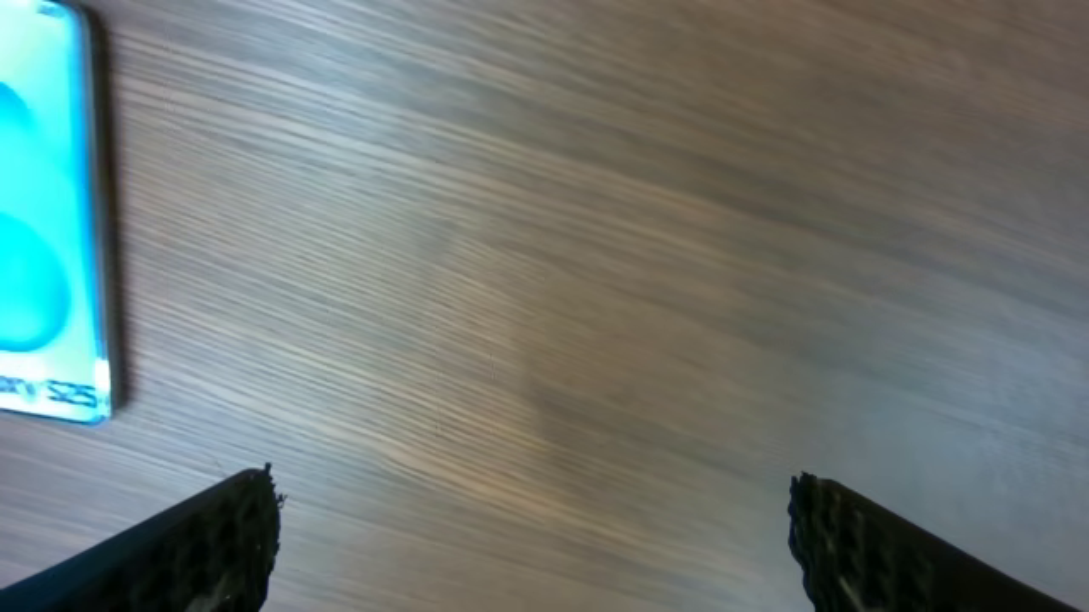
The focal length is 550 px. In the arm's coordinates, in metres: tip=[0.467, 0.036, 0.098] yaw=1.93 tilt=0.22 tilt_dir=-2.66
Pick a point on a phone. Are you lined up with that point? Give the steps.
Phone: pixel (58, 320)
Where the gripper would land: (552, 328)
Gap right in the image ≈ -0.180 m
Gap up in the image ≈ 0.002 m
Image right, in the arm's axes = (cos(yaw), sin(yaw)) = (cos(1.93), sin(1.93)) = (-0.352, 0.936)
Image up, in the arm's axes = (-sin(yaw), cos(yaw)) = (-0.936, -0.352)
Move = gap right × image right + gap up × image up = -0.180 × (-0.352, 0.936) + 0.002 × (-0.936, -0.352) = (0.061, -0.169) m
New position = tip + move = (0.467, 0.036) + (0.061, -0.169) = (0.528, -0.133) m
Distance to move = √(0.061² + (-0.169)²) = 0.180 m
Lined up (within 0.02 m)? 0.180 ≥ 0.02, so no
